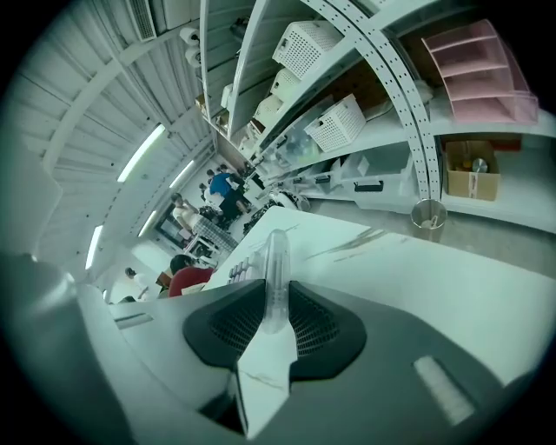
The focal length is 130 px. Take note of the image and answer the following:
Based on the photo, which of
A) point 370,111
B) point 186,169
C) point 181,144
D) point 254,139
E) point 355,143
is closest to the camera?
point 355,143

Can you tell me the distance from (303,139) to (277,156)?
44.7 centimetres

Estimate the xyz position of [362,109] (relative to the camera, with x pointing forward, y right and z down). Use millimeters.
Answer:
(765, 679, -875)

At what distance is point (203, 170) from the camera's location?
4793mm

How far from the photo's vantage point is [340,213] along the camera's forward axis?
1.205m

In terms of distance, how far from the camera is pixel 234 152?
12.761 feet

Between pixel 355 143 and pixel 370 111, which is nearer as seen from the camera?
pixel 355 143

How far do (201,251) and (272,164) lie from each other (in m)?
3.945

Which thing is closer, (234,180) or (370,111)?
(370,111)

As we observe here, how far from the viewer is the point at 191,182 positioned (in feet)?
15.263

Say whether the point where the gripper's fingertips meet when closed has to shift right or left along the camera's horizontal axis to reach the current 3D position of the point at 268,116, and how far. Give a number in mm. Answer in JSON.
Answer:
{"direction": "left", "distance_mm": 67}

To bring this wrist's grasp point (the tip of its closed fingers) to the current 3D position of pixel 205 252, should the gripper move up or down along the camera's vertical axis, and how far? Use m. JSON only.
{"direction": "down", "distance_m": 1.070}

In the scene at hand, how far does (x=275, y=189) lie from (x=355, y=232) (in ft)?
5.942

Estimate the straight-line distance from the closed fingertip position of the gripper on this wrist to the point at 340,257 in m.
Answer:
0.077

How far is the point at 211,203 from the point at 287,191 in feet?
11.808

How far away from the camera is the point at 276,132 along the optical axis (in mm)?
1219

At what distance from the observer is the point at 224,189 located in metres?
3.494

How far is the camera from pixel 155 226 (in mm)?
4439

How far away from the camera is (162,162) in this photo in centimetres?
274.8

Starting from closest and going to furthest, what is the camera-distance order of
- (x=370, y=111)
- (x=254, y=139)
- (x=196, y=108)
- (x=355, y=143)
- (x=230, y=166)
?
(x=355, y=143) → (x=370, y=111) → (x=254, y=139) → (x=196, y=108) → (x=230, y=166)

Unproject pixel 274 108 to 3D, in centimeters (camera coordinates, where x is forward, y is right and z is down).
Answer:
(81.9, -2.5, -83.3)

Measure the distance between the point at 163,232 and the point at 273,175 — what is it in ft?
19.137

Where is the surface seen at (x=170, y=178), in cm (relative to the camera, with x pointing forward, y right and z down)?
(369.4, -372.3, -138.3)

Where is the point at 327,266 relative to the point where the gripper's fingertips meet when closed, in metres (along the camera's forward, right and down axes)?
(0.028, 0.061, 0.000)

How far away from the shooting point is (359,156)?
2.710 feet

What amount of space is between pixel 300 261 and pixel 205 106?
2.154m

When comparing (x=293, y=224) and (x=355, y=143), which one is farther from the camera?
(x=355, y=143)
